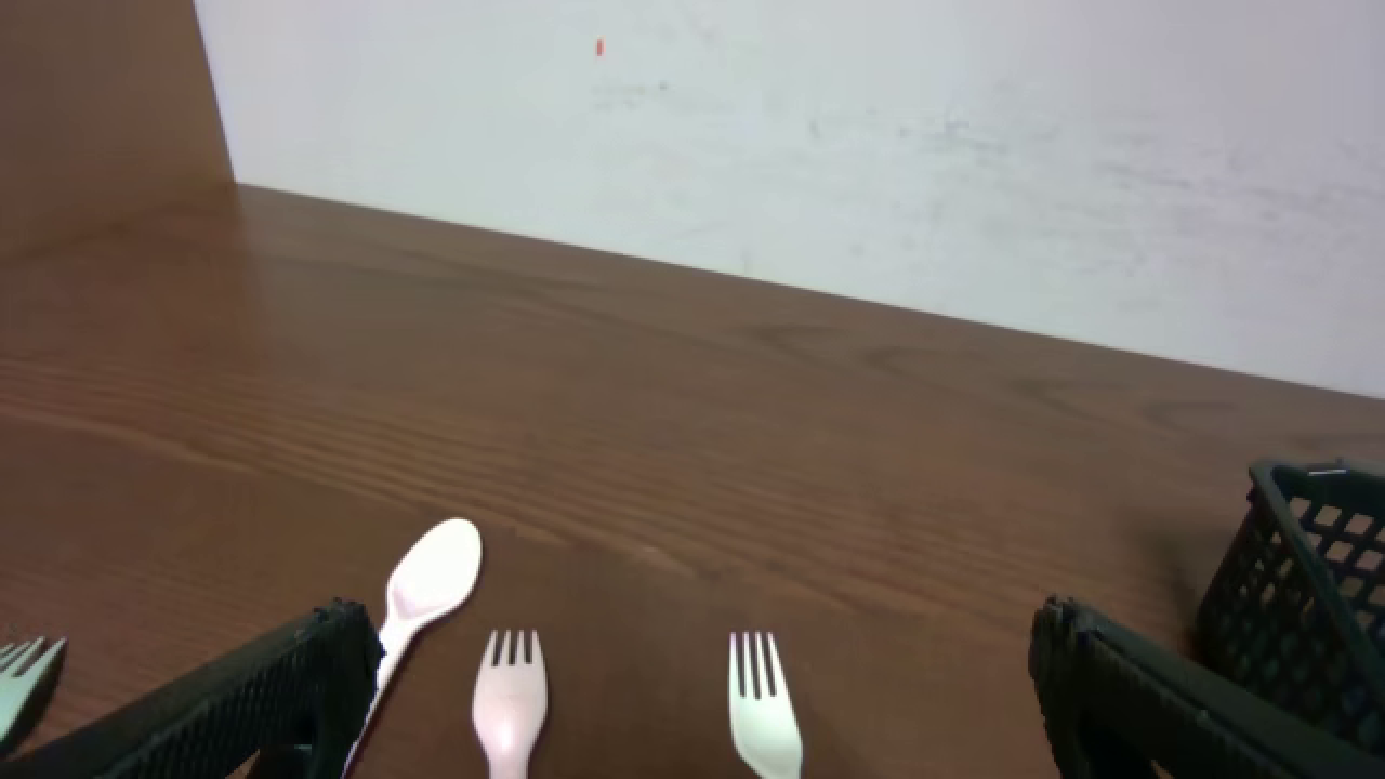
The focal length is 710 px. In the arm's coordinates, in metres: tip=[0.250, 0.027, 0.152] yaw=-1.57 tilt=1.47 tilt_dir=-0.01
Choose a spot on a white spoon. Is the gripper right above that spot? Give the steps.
White spoon: at (440, 565)
Where the gripper would land: below the picture
Gap right in the picture ≈ -0.090 m
Gap up in the picture ≈ 0.152 m
Picture right, in the arm's axes = (cos(yaw), sin(yaw)) = (cos(-1.57), sin(-1.57)) = (0.001, -1.000)
Picture up, in the arm's axes = (-sin(yaw), cos(yaw)) = (1.000, 0.001)
Move = gap right · picture right + gap up · picture up = -0.090 · (0.001, -1.000) + 0.152 · (1.000, 0.001) = (0.152, 0.090) m
New position = tip + move = (0.250, 0.027) + (0.152, 0.090) = (0.402, 0.117) m
Length of the move = √(0.152² + 0.090²) = 0.177 m
Lined up (within 0.02 m)? 0.177 ≥ 0.02, so no
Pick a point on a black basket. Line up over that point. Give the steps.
Black basket: at (1290, 615)
Where the gripper would land: below the picture
Gap right in the picture ≈ 0.238 m
Gap up in the picture ≈ 0.115 m
Picture right, in the arm's axes = (cos(yaw), sin(yaw)) = (cos(-1.57), sin(-1.57)) = (0.001, -1.000)
Picture up, in the arm's axes = (-sin(yaw), cos(yaw)) = (1.000, 0.001)
Move = gap right · picture right + gap up · picture up = 0.238 · (0.001, -1.000) + 0.115 · (1.000, 0.001) = (0.115, -0.238) m
New position = tip + move = (0.250, 0.027) + (0.115, -0.238) = (0.365, -0.211) m
Length of the move = √(0.115² + (-0.238)²) = 0.264 m
Already lined up (within 0.02 m)? 0.264 ≥ 0.02, so no
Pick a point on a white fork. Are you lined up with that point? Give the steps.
White fork: at (762, 706)
Where the gripper would land: below the picture
Gap right in the picture ≈ 0.047 m
Gap up in the picture ≈ 0.099 m
Picture right, in the arm's axes = (cos(yaw), sin(yaw)) = (cos(-1.57), sin(-1.57)) = (0.001, -1.000)
Picture up, in the arm's axes = (-sin(yaw), cos(yaw)) = (1.000, 0.001)
Move = gap right · picture right + gap up · picture up = 0.047 · (0.001, -1.000) + 0.099 · (1.000, 0.001) = (0.099, -0.047) m
New position = tip + move = (0.250, 0.027) + (0.099, -0.047) = (0.349, -0.020) m
Length of the move = √(0.099² + (-0.047)²) = 0.110 m
Lined up (within 0.02 m)? 0.110 ≥ 0.02, so no
